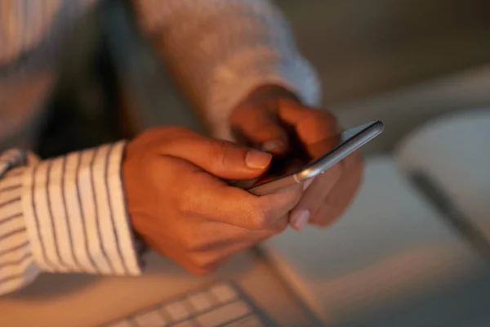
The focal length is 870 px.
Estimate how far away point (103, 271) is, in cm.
74.7
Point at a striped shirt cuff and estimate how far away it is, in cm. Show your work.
Location: (79, 214)
Edge pixels: (66, 155), (95, 273)
Span in the image = sqrt((95 - 66)^2 + (273 - 155)^2) = 122 px
Physical span ≈ 10.1 cm
Distance = focal length * physical span / span in the image = 870 * 10.1 / 122 = 72.0 cm
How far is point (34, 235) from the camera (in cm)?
72.8
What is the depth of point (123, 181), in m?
0.73
